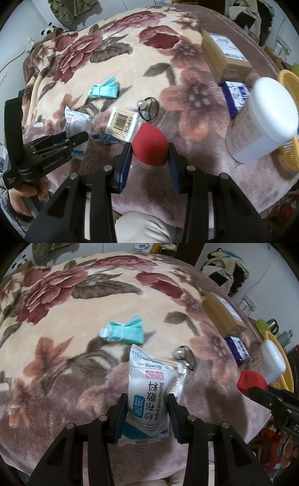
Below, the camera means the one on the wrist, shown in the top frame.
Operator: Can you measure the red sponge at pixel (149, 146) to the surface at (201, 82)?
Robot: 0.229 metres
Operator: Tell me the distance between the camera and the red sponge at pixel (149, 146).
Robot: 0.109 metres
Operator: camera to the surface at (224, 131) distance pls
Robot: 0.203 metres
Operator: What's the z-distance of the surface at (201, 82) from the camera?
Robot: 0.255 metres
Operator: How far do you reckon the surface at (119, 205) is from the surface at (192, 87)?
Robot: 0.320 metres
